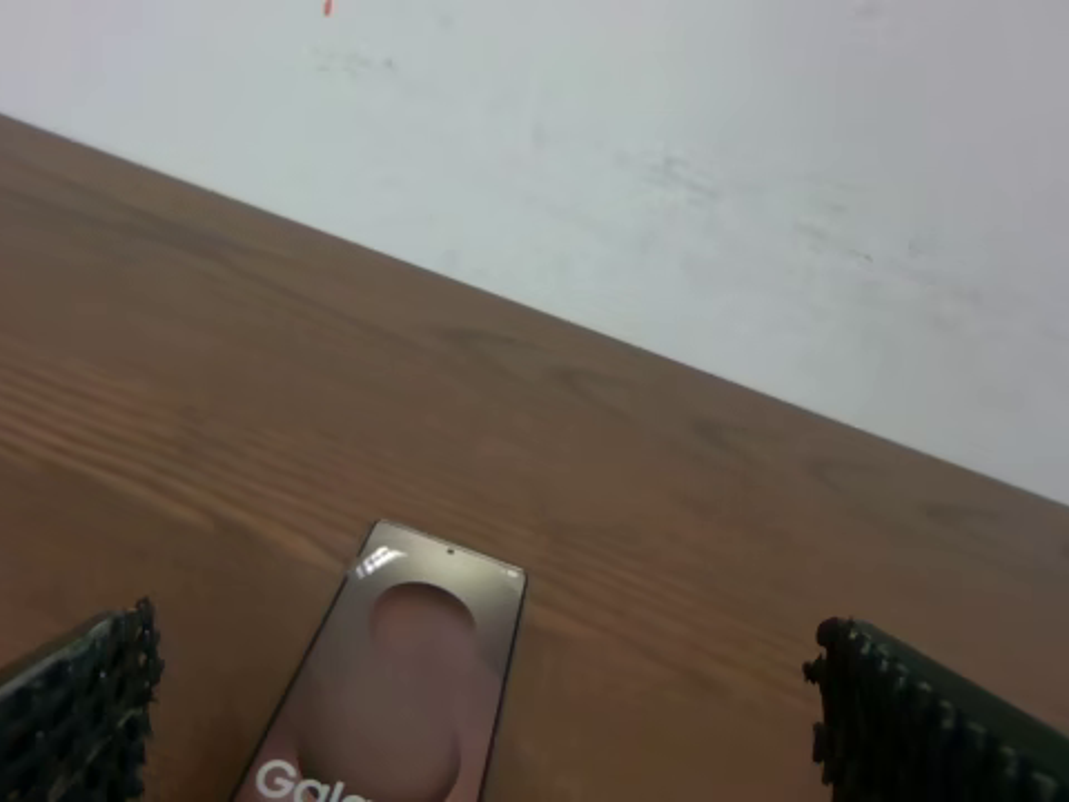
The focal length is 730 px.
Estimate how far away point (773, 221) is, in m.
0.570
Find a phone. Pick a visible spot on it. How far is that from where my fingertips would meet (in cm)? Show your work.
Where the fingertips would meet: at (497, 658), depth ≈ 9.5 cm
Phone: at (381, 725), depth ≈ 26.5 cm
Ahead = object depth − fingertip depth = 26.5 − 9.5 = 17.0 cm
Right of the fingertips ≈ -4.4 cm
Down from the fingertips ≈ 8.5 cm
Total distance = √(ahead² + right² + down²) = √(17.0² + (-4.4)² + 8.5²) = 19.5 cm
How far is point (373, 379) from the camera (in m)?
0.450
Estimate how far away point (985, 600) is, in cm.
48.2
